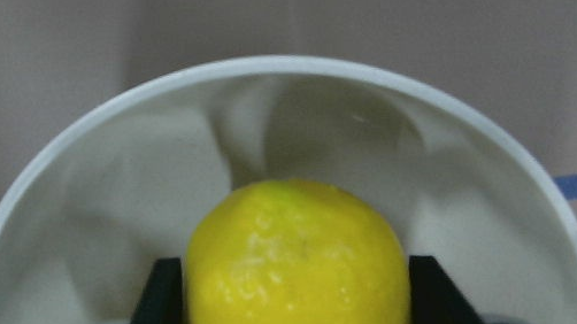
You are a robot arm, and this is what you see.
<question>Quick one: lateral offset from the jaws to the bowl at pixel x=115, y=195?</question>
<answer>5.8 centimetres to the left</answer>
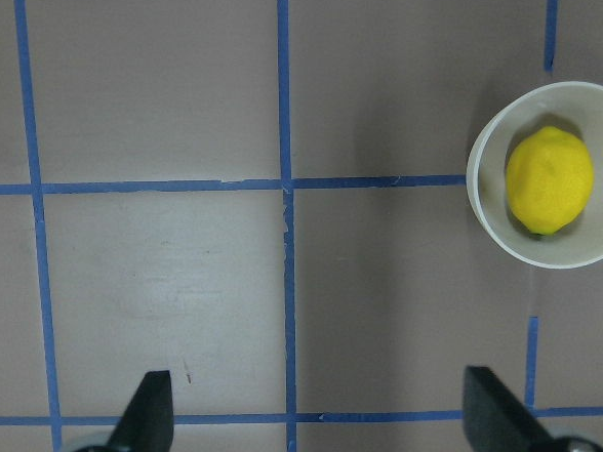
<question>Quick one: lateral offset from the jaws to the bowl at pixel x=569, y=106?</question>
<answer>24.1 centimetres to the right</answer>
